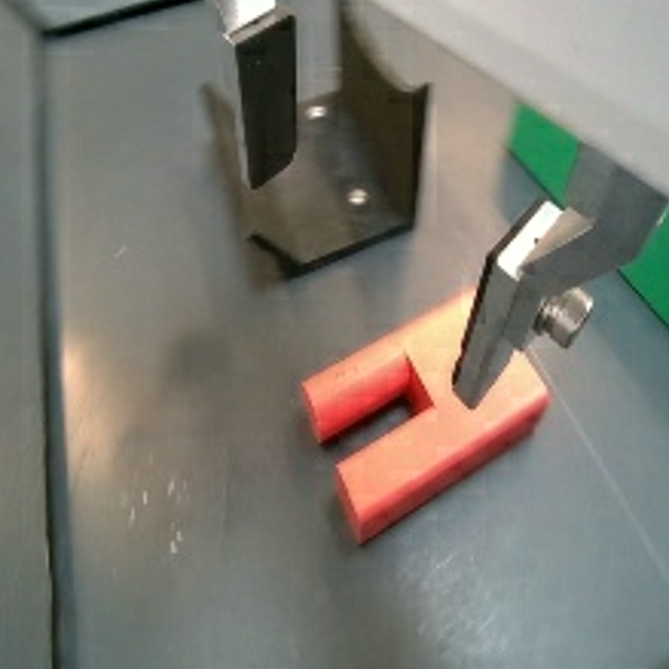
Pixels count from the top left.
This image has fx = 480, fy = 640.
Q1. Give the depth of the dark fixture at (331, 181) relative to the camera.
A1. 31.8 cm

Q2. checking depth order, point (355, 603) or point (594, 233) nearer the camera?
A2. Point (594, 233)

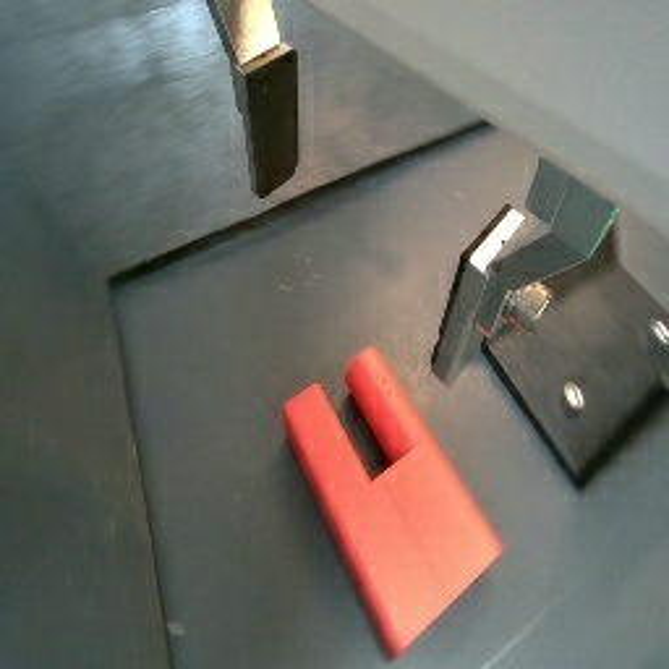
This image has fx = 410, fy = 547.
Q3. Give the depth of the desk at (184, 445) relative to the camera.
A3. 22.8 cm

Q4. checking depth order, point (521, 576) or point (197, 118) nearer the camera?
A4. Point (521, 576)

